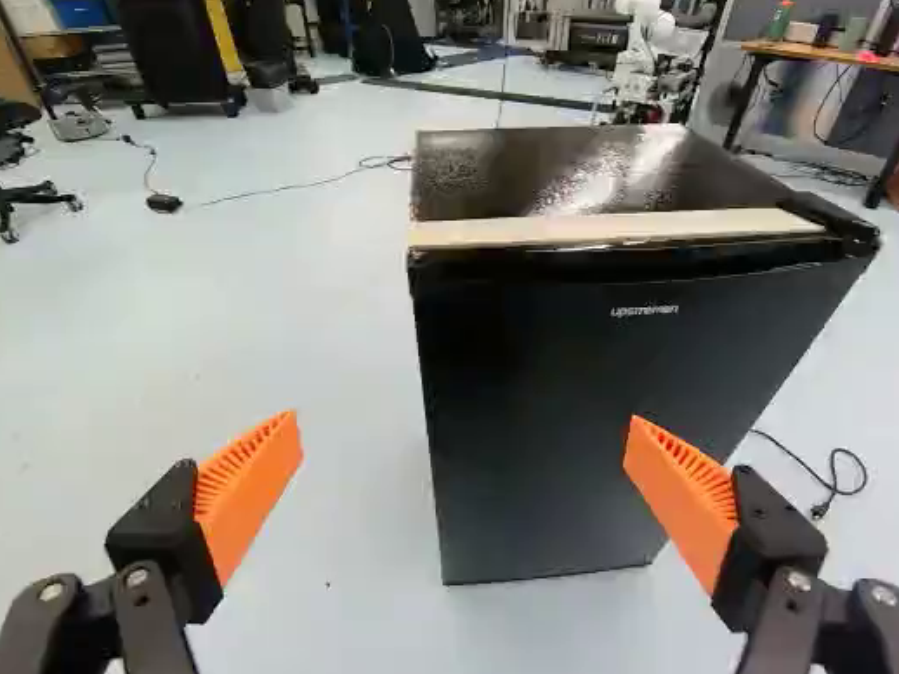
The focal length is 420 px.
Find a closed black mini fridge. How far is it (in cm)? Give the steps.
Location: (571, 402)
Endpoints: (418, 358), (808, 345)
Apparent size = √((808 - 418)² + (358 - 345)²) = 390 px
Real size ≈ 46.3 cm
Distance from the camera = focal length × real size / apparent size = 420 × 46.3 / 390 = 49.9 cm
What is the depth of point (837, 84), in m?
2.577
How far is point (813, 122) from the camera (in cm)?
277.8
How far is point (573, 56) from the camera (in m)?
5.800
